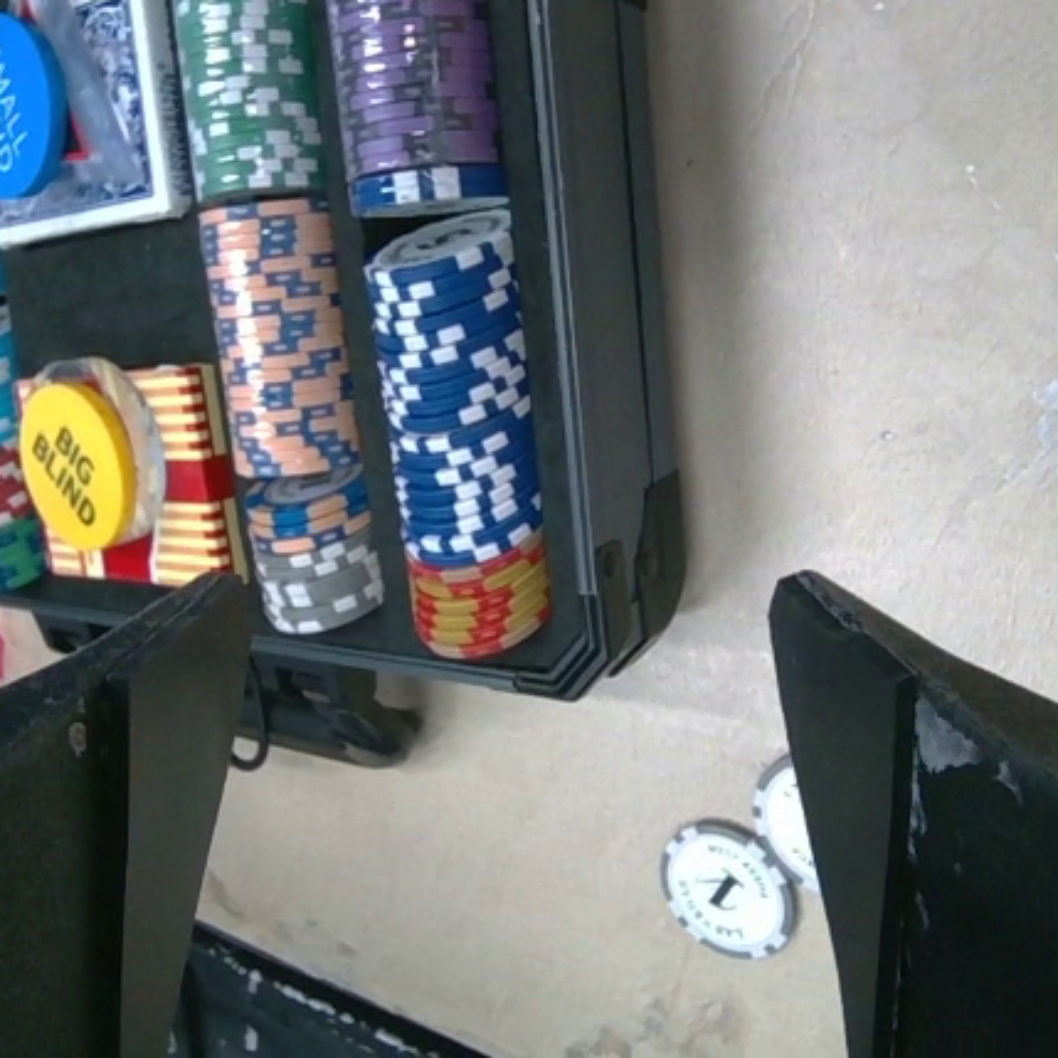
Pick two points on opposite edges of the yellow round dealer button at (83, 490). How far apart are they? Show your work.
Actual size ≈ 4.8 cm
Edges: (62, 384), (95, 549)
Size in the image = sqrt((95 - 62)^2 + (549 - 384)^2) = 168 px
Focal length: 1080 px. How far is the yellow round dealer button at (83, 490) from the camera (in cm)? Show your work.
Depth = focal length * actual size / size in the image = 1080 * 4.8 / 168 = 30.9 cm
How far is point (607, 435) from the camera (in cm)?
24.4
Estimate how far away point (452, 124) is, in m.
0.227
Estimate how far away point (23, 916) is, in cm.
8.2
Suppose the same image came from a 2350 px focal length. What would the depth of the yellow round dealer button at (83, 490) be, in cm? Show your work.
Depth = focal length * actual size / size in the image = 2350 * 4.8 / 168 = 67.1 cm
